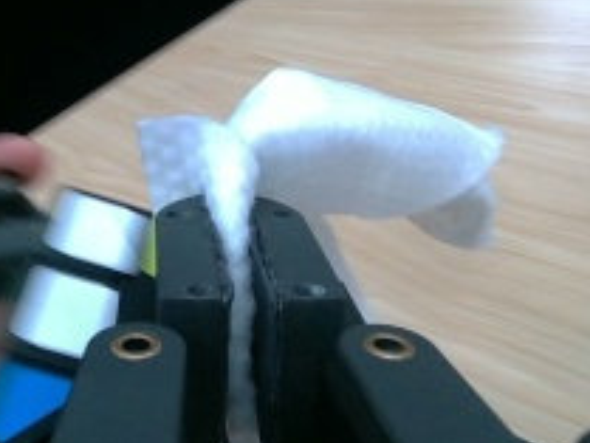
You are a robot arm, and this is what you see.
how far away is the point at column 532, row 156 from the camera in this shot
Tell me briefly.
The point at column 532, row 156 sits about 323 millimetres away.
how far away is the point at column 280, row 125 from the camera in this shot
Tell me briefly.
The point at column 280, row 125 sits about 114 millimetres away.
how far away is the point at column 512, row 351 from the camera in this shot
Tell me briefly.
The point at column 512, row 351 sits about 243 millimetres away.
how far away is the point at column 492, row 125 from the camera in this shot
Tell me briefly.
The point at column 492, row 125 sits about 349 millimetres away.
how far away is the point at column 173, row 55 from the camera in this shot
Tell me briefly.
The point at column 173, row 55 sits about 506 millimetres away.
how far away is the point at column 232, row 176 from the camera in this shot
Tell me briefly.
The point at column 232, row 176 sits about 102 millimetres away.
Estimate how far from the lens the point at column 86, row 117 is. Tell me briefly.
455 millimetres, roughly.
